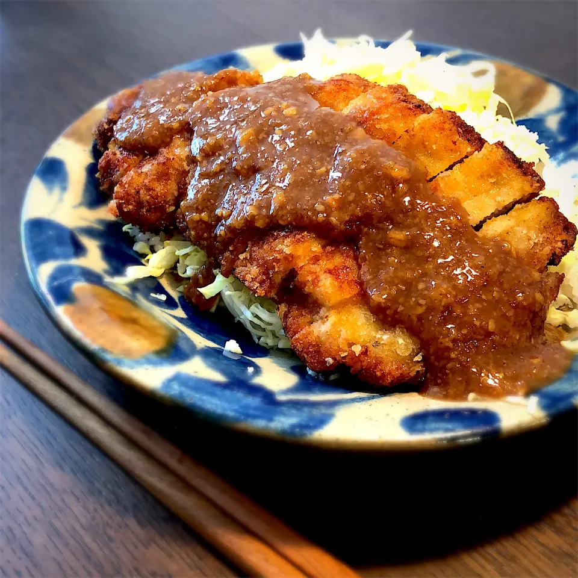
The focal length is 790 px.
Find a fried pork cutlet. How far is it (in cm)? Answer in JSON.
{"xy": [312, 306], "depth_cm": 27.2}
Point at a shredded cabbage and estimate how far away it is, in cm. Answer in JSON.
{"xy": [419, 83], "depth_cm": 36.6}
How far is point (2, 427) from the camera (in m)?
0.291
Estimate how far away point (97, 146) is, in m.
0.350
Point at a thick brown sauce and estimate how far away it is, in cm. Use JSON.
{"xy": [386, 229], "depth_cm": 26.1}
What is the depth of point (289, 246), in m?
0.269
